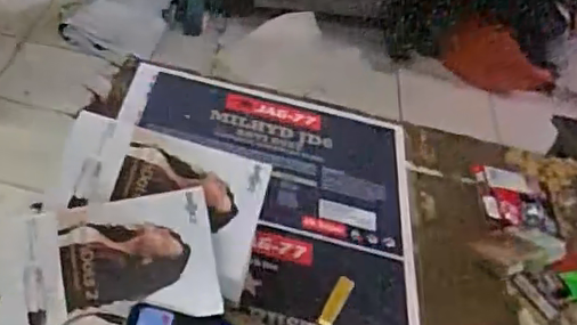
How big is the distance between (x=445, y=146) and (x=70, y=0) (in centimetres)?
162.4

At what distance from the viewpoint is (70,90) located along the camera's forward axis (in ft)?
6.052

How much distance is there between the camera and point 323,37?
2257 mm

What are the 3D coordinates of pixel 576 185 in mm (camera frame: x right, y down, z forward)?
(337, 24, 862)

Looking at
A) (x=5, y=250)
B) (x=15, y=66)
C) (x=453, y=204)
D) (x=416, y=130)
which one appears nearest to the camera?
(x=453, y=204)

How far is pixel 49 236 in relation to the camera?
0.522 m

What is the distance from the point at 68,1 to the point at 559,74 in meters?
1.613

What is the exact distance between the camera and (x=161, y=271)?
0.526m

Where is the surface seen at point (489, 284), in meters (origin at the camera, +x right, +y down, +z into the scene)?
(0.188, 0.115, 0.688)

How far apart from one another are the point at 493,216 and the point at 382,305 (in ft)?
0.641

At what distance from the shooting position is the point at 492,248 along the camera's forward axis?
0.720 m

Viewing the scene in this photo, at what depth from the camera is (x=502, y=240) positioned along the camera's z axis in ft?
2.393

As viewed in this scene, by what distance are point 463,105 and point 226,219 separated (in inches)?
73.02

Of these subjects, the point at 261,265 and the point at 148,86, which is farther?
the point at 148,86

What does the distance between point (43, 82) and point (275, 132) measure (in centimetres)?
130.8

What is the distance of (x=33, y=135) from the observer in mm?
1715

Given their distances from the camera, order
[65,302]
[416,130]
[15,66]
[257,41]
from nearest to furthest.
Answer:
[65,302] < [416,130] < [15,66] < [257,41]

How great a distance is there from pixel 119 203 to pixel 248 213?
10.8 centimetres

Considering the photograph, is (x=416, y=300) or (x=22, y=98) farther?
(x=22, y=98)

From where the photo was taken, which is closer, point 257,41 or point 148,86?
point 148,86

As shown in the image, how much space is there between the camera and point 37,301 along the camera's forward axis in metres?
0.520

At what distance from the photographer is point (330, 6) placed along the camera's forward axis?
2.288 metres

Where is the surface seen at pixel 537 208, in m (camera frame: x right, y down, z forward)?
(0.267, 0.047, 0.784)
